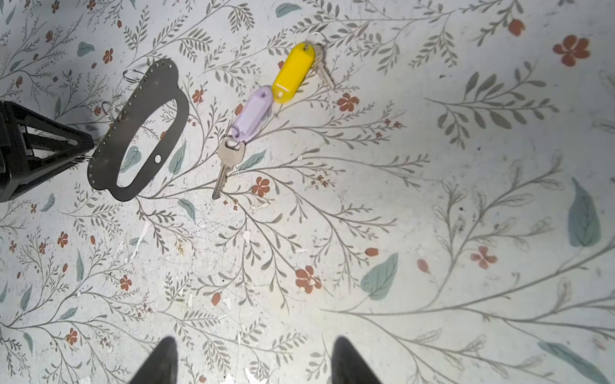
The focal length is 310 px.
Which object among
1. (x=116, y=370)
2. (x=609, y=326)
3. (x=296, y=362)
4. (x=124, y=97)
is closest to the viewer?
(x=609, y=326)

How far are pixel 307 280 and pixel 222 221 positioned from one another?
0.084 metres

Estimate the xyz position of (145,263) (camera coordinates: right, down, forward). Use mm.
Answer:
(-153, 63, 271)

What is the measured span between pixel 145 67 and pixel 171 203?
0.142 meters

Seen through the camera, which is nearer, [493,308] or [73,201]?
[493,308]

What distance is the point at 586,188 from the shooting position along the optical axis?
0.652 ft

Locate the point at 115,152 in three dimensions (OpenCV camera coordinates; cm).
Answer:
(-20.3, -3.9, 29.5)

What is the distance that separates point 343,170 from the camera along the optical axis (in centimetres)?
23.4

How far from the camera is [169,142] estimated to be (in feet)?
0.912

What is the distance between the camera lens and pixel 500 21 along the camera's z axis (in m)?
0.218

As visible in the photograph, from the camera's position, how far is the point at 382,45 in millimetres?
236

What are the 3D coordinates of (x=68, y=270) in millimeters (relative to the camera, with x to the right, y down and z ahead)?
(-258, 80, 296)

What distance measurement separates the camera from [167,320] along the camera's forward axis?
259 millimetres

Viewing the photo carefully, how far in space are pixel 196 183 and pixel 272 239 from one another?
0.087m

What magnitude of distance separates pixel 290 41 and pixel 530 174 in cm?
18.8

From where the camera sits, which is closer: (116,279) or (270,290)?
(270,290)

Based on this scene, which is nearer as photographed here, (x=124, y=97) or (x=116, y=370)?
(x=116, y=370)

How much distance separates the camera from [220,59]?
10.75 inches

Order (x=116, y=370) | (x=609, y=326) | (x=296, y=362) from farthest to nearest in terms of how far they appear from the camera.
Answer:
1. (x=116, y=370)
2. (x=296, y=362)
3. (x=609, y=326)

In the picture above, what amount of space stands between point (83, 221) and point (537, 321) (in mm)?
382

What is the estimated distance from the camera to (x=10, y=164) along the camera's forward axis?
215mm

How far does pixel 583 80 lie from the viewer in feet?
0.670
